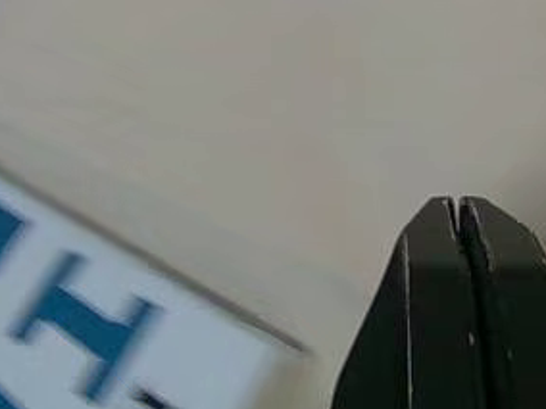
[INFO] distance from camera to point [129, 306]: 224mm
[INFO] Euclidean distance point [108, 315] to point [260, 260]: 46mm
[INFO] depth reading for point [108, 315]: 225mm
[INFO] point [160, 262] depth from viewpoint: 234mm
